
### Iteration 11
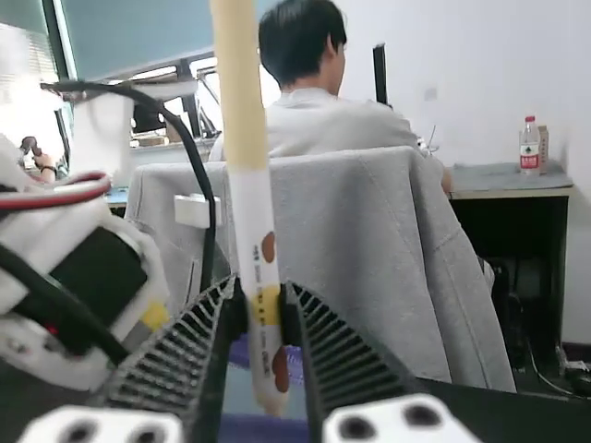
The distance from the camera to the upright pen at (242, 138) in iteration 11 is 11.1 centimeters.

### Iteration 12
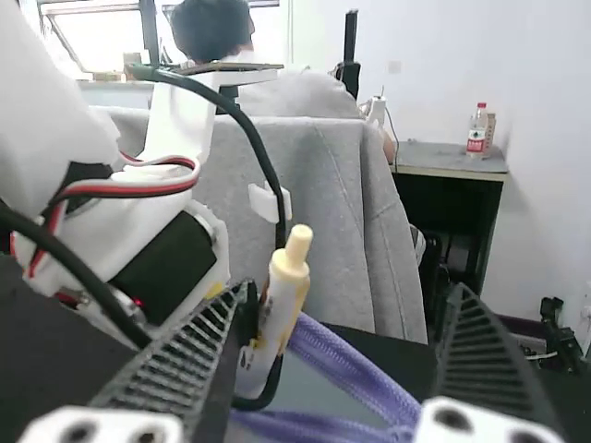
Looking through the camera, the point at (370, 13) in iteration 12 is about 175.2 centimeters away.

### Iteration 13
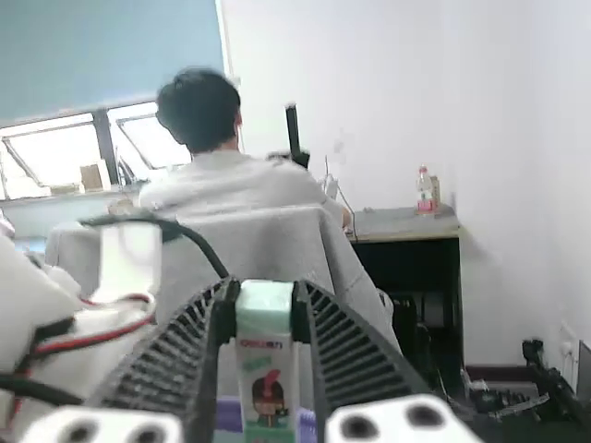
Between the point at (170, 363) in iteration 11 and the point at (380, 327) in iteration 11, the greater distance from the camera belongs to the point at (380, 327) in iteration 11.
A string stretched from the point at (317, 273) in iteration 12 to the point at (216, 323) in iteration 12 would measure 49.2 centimeters.

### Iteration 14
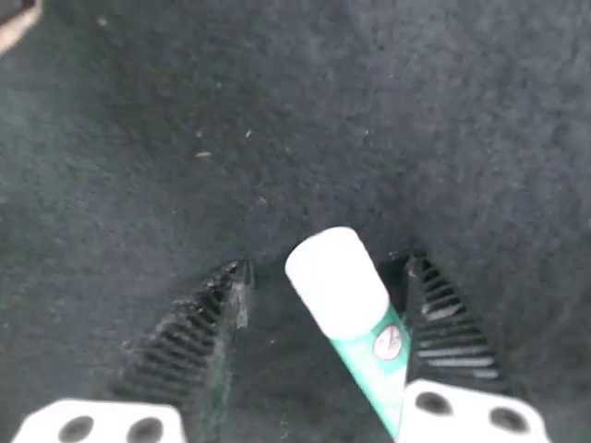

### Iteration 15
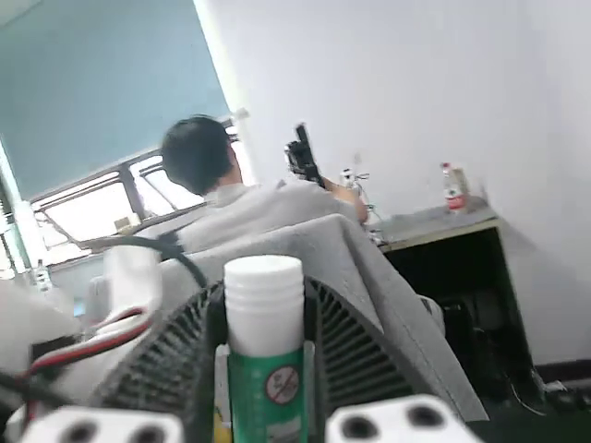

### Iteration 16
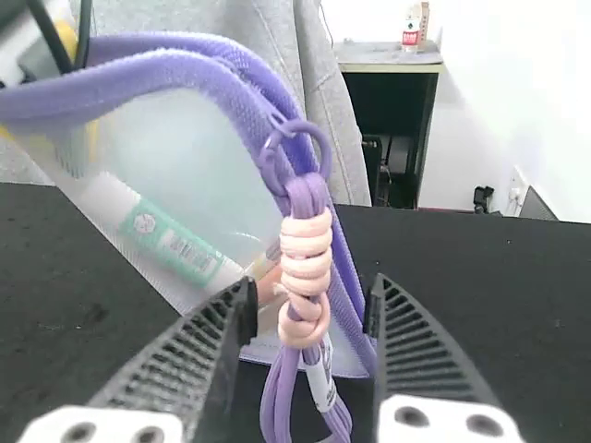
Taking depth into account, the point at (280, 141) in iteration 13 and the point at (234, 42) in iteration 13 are 51.5 centimeters apart.
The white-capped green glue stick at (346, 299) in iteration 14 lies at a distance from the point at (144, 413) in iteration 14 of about 6.3 centimeters.
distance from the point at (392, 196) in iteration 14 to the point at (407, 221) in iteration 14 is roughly 1.0 centimeters
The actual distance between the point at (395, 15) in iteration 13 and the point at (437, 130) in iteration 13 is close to 51.9 centimeters.
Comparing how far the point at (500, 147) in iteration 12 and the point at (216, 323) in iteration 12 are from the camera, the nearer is the point at (216, 323) in iteration 12.
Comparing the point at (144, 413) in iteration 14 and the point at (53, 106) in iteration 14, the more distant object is the point at (53, 106) in iteration 14.
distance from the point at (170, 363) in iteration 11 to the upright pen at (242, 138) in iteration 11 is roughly 5.8 centimeters
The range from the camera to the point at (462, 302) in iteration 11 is 52.9 centimeters.
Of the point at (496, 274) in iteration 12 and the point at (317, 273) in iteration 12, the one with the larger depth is the point at (496, 274) in iteration 12.
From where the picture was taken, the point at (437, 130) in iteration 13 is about 180.6 centimeters away.
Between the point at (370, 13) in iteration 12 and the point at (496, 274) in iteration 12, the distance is 119.7 centimeters.
